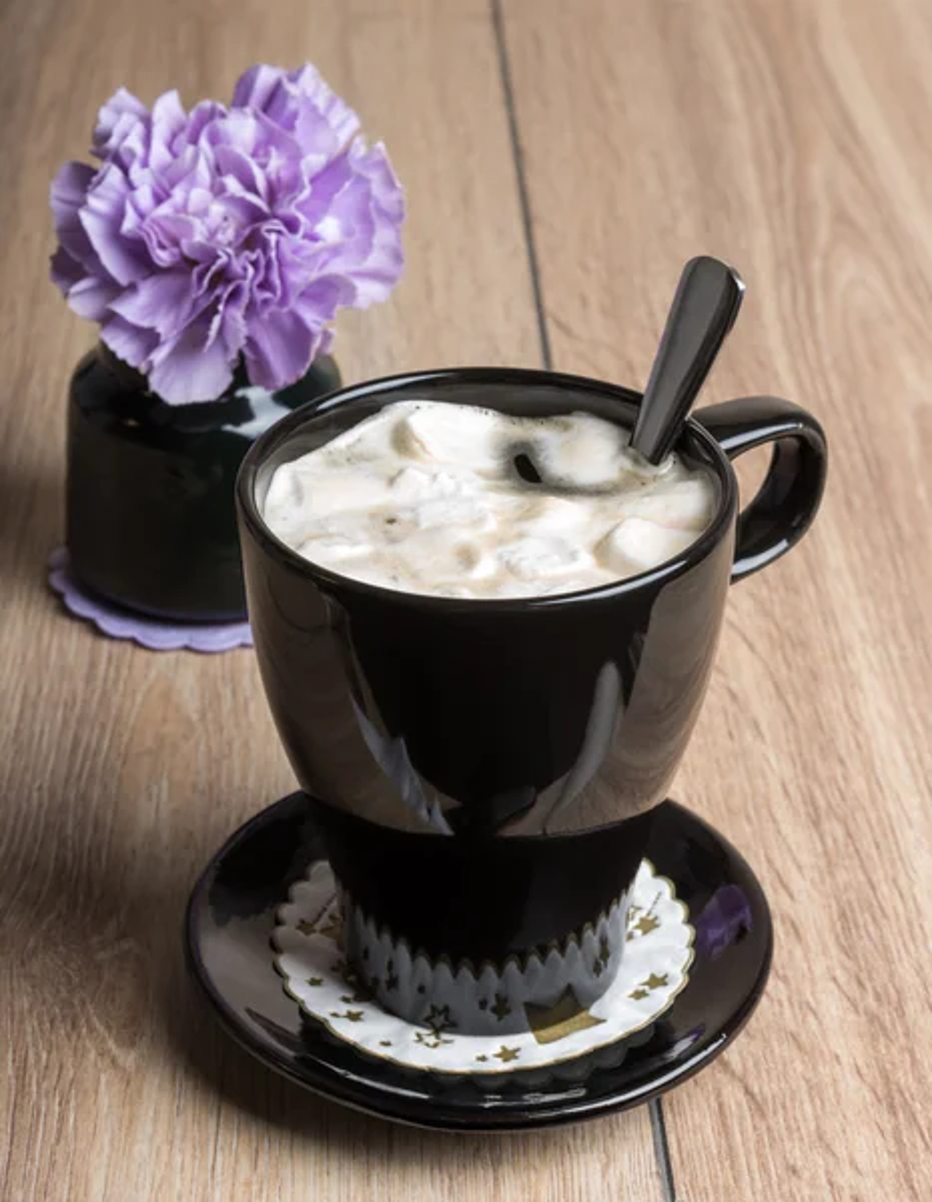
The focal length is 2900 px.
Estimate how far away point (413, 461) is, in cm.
57.3
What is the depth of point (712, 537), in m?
0.537
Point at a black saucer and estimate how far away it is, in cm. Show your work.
Pixel: (449, 1098)
Edges: (193, 974), (758, 994)
Span in the image = √((758 − 193)² + (994 − 974)²) = 565 px
Actual span ≈ 11.3 cm
Distance = focal length × actual span ÷ span in the image = 2900 × 11.3 ÷ 565 = 58.0 cm
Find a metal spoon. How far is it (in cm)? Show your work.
Pixel: (686, 351)
Edges: (646, 457), (720, 263)
Span in the image = √((720 − 646)² + (457 − 263)²) = 208 px
Actual span ≈ 4.1 cm
Distance = focal length × actual span ÷ span in the image = 2900 × 4.1 ÷ 208 = 57.2 cm
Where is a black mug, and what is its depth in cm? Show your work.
Pixel: (502, 712)
Edges: (387, 1006), (628, 393)
Span in the image = √((628 − 387)² + (1006 − 393)²) = 659 px
Actual span ≈ 12.5 cm
Distance = focal length × actual span ÷ span in the image = 2900 × 12.5 ÷ 659 = 55.0 cm
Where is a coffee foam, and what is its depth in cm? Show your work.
Pixel: (488, 501)
Edges: (267, 497), (712, 509)
Span in the image = √((712 − 267)² + (509 − 497)²) = 445 px
Actual span ≈ 8.6 cm
Distance = focal length × actual span ÷ span in the image = 2900 × 8.6 ÷ 445 = 56.0 cm
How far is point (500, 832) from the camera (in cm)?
55.0
